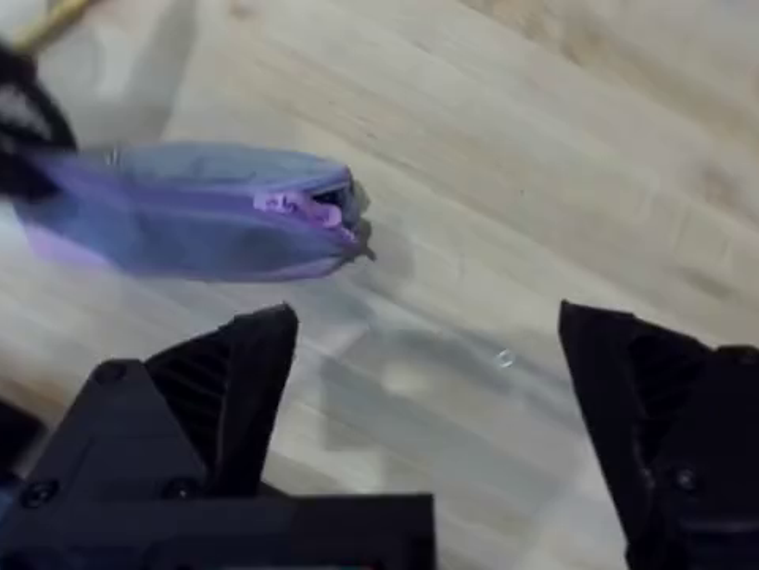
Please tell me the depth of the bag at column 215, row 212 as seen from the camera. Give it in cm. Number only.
32
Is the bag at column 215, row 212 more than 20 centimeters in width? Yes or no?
No
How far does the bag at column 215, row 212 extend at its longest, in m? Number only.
0.20
